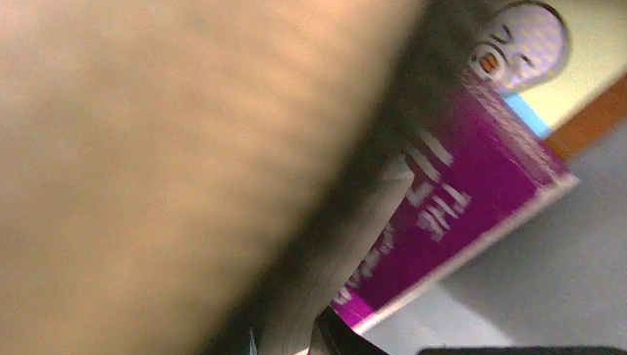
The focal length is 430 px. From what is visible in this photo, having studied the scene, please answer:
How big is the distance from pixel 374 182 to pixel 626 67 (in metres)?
0.07

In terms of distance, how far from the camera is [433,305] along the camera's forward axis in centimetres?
17.0

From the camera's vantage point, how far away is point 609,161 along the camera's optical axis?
0.12m

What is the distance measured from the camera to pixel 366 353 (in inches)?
3.51

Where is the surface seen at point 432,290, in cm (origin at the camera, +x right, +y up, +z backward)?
(4.7, -4.5, -16.9)

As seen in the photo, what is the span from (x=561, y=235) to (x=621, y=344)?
0.04m

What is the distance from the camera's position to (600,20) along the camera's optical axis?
0.397 ft

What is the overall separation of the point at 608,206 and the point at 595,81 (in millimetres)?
36

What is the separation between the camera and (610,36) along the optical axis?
0.12 meters

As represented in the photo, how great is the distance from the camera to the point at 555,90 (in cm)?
13.1

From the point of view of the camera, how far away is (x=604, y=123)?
124 millimetres

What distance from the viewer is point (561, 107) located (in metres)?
0.13

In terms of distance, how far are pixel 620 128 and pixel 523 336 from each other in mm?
73

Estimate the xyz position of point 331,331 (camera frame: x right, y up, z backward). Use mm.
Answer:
(4, -39, -105)
